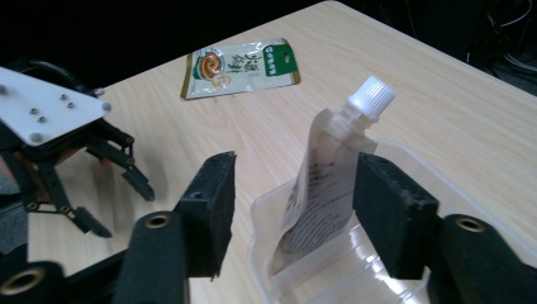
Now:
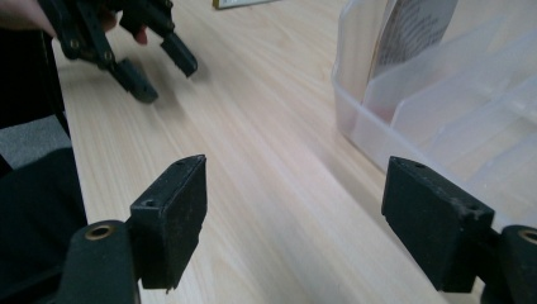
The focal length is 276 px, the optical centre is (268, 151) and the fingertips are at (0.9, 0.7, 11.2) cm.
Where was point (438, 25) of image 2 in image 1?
[341, 218]
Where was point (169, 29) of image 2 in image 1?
[129, 164]
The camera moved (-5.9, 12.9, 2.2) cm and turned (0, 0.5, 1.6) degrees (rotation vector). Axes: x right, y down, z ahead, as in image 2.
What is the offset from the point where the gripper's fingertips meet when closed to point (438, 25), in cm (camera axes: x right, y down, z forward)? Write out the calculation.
Match in image 1: (341, 218)
Lens distortion: small
Corrected for the turn = (341, 218) rotated by (0, -0.5, -1.6) degrees = (340, 216)
Parallax in y = 216 - 25 = 191 px
Pixels from centre = 216 - 151 = 65 px
Depth = (focal length * move down - pixels from centre * move ahead) / parallax = (276 * 12.9 - 65 * 2.2) / 191 = (3560.4 - 143) / 191 = 3417.4 / 191 = 17.9 cm
Right of the camera ~ 11.2 cm
Down from the camera ~ -8.3 cm
Offset = (right, down, depth) - fingertips = (11.2, -8.3, 17.9) - (0.9, 0.7, 11.2) = (10.3, -9.0, 6.7) cm
If I closed now, would that point be between the fingertips? no
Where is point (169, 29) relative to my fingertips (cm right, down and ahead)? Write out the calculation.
Match in image 1: (129, 164)
Lens distortion: small
Corrected for the turn = (129, 164) rotated by (0, -0.5, -1.6) degrees = (126, 168)
Parallax in y = 168 - 29 = 139 px
Pixels from centre = 168 - 151 = 17 px
Depth = (focal length * move down - pixels from centre * move ahead) / parallax = (276 * 12.9 - 17 * 2.2) / 139 = (3560.4 - 37.4) / 139 = 3523 / 139 = 25.3 cm
Right of the camera ~ -9.2 cm
Down from the camera ~ -11.3 cm
Offset = (right, down, depth) - fingertips = (-9.2, -11.3, 25.3) - (0.9, 0.7, 11.2) = (-10.1, -12.0, 14.1) cm
If I closed now, would that point be between the fingertips? no
